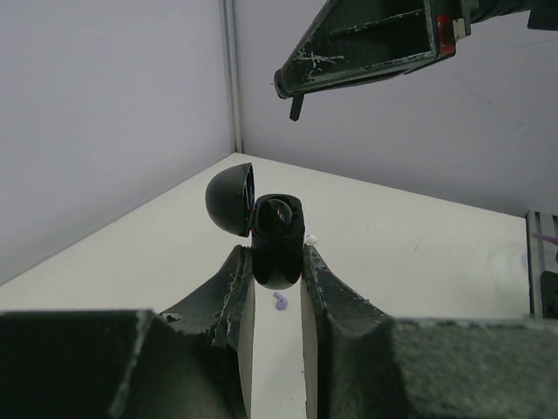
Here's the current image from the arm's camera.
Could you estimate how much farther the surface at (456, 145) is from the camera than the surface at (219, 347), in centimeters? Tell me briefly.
64.6 cm behind.

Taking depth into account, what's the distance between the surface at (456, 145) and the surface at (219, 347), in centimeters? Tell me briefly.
About 76.7 cm, straight-line.

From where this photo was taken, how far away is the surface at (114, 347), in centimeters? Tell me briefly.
I'd estimate 3.3 cm.

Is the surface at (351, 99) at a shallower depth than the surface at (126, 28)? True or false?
false

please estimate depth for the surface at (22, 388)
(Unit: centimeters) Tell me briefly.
Roughly 3.0 cm from the viewpoint.

